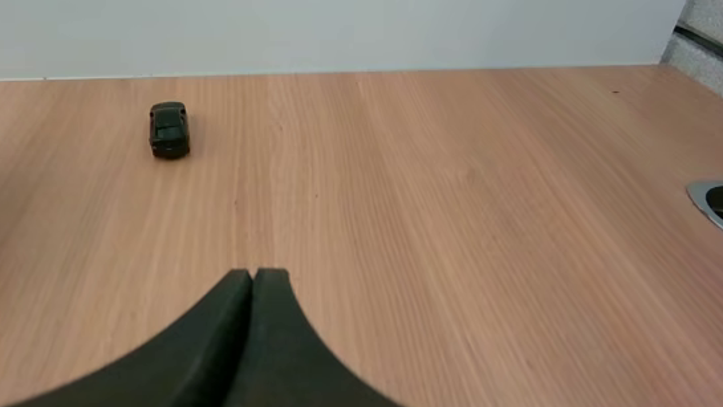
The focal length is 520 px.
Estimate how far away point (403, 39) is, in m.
0.484
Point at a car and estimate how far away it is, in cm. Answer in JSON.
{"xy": [169, 116], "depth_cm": 38.5}
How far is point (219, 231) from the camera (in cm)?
31.3
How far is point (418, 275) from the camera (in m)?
0.289
